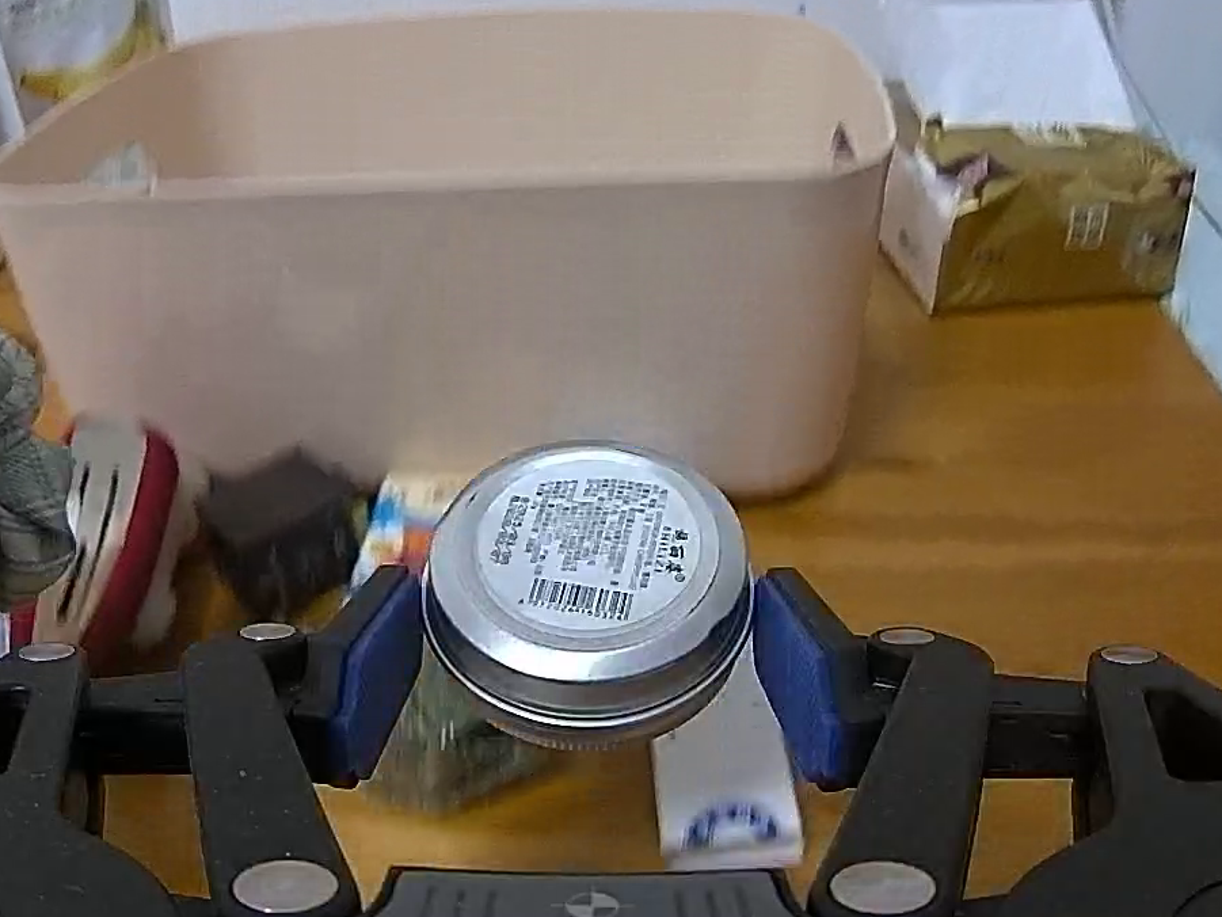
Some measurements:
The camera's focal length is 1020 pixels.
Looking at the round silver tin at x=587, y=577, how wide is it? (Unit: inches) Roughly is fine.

Something like 2 inches.

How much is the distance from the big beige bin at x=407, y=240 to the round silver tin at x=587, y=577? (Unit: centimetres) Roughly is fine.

Close to 15 centimetres.

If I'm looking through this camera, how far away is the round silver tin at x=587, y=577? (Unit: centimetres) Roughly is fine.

It's 14 centimetres away.

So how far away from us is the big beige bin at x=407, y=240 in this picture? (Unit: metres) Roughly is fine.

It's about 0.26 metres away.

